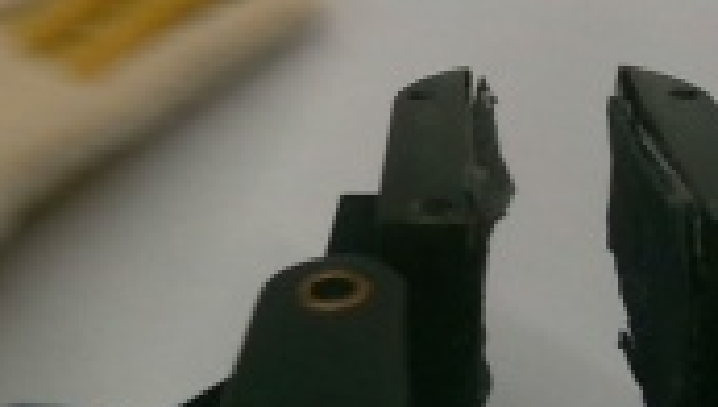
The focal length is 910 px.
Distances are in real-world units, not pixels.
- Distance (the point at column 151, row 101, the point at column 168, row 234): 2.6cm
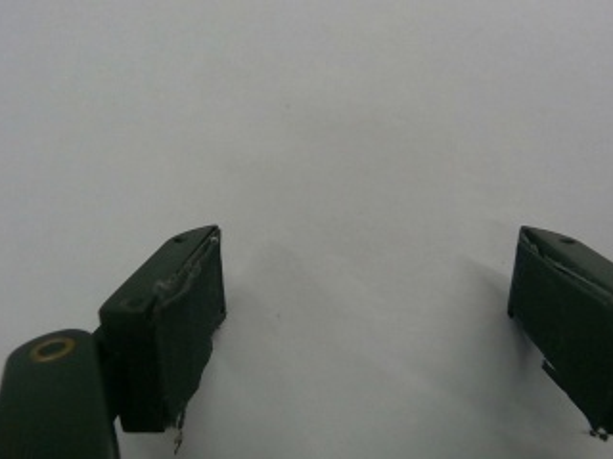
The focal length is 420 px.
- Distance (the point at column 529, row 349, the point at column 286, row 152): 8.9cm
